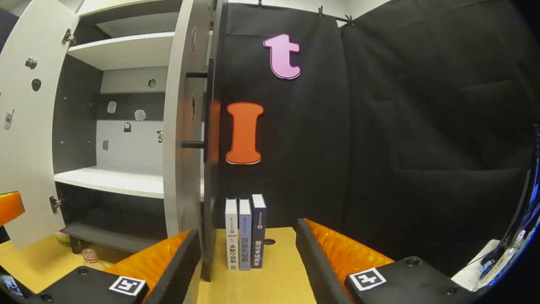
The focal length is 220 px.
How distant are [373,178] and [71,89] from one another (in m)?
1.321

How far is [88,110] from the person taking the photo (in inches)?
21.87

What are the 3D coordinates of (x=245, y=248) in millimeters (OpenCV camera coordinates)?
(-69, 355, 610)

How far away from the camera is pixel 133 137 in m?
0.673

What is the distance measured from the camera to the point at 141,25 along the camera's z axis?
537mm

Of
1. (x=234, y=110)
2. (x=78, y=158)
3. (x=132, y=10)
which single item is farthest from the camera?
(x=234, y=110)

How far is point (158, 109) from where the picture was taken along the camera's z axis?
692 millimetres

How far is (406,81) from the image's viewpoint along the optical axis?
2.454 feet

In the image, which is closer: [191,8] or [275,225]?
[191,8]

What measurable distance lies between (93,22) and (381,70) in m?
1.287

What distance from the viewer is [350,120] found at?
1051 millimetres

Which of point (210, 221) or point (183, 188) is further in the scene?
point (210, 221)

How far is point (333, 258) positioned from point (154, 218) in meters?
0.805

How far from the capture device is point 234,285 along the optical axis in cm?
52.9

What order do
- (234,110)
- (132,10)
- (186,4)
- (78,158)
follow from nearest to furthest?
1. (186,4)
2. (132,10)
3. (78,158)
4. (234,110)

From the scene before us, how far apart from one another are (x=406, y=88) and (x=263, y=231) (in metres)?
0.885

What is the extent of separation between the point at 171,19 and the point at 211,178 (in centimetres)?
64.1

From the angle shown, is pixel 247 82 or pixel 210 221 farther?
pixel 247 82

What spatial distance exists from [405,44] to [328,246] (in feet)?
3.468

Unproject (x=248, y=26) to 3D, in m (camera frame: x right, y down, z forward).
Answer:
(-0.089, -0.746, 0.911)

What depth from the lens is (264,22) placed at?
926mm

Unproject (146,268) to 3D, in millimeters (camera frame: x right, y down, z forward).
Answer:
(-62, 72, 80)

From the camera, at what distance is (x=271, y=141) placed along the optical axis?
97.3 centimetres
